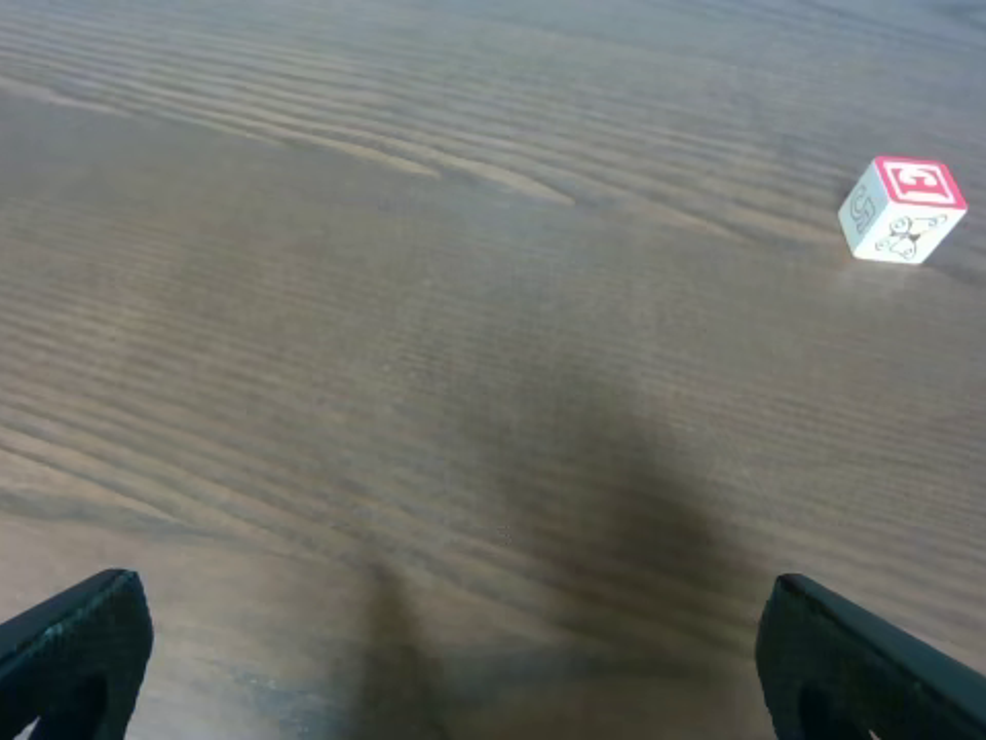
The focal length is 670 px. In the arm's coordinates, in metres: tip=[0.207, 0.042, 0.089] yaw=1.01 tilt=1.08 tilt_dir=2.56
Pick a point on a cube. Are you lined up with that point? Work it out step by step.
Cube: pixel (902, 212)
Going straight down, the gripper lands at: (428, 719)
Gap right in the image ≈ 0.182 m
Gap up in the image ≈ 0.177 m
Image right, in the arm's axes = (cos(yaw), sin(yaw)) = (cos(1.01), sin(1.01)) = (0.532, 0.847)
Image up, in the arm's axes = (-sin(yaw), cos(yaw)) = (-0.847, 0.532)
Move = gap right × image right + gap up × image up = 0.182 × (0.532, 0.847) + 0.177 × (-0.847, 0.532) = (-0.053, 0.248) m
Target = tip + move = (0.207, 0.042) + (-0.053, 0.248) = (0.154, 0.290) m
Distance to move = √((-0.053)² + 0.248²) = 0.254 m
Lined up (within 0.02 m)? 0.254 ≥ 0.02, so no
